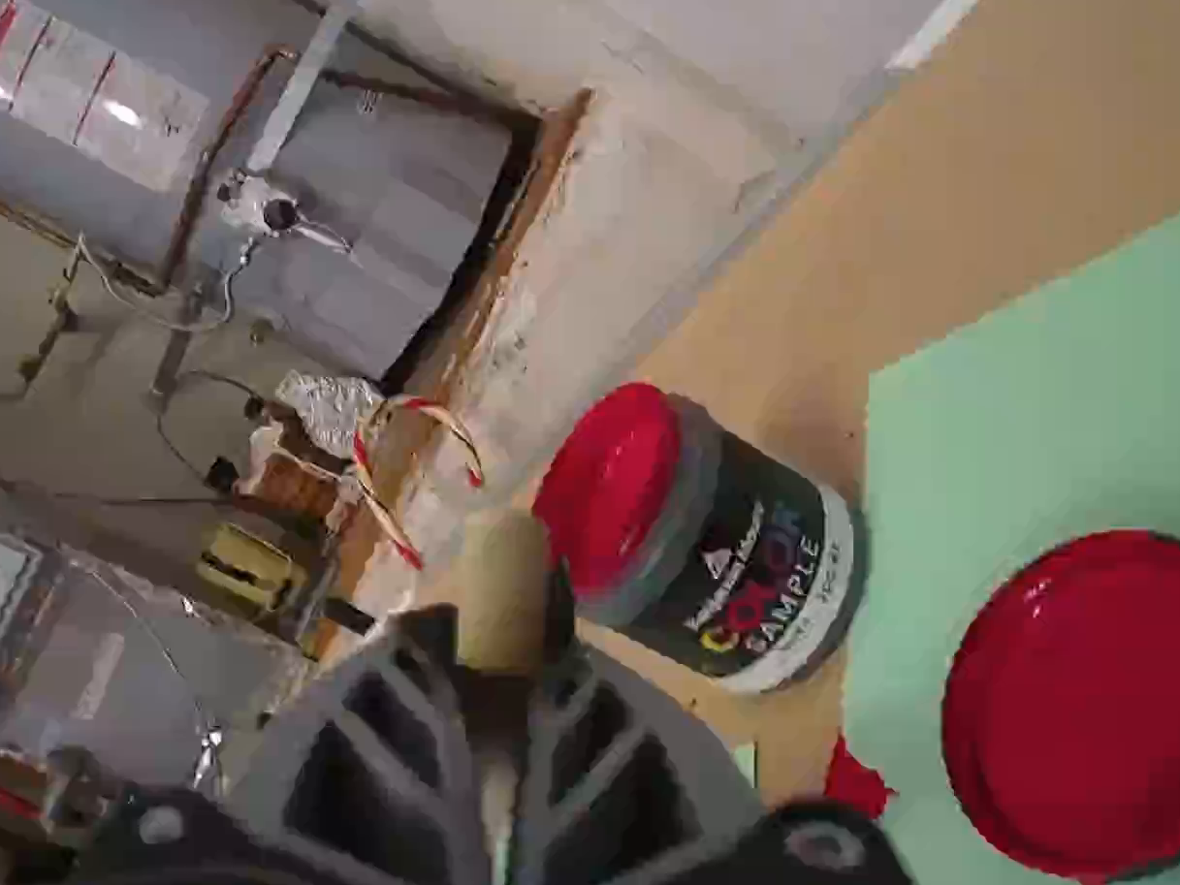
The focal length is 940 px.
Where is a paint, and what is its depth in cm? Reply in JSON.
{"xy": [707, 551], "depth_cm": 24.8}
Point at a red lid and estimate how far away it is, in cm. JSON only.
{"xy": [1103, 690], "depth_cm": 18.0}
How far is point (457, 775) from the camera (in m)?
0.089
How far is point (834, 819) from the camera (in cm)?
7.7
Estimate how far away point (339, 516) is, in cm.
172.5
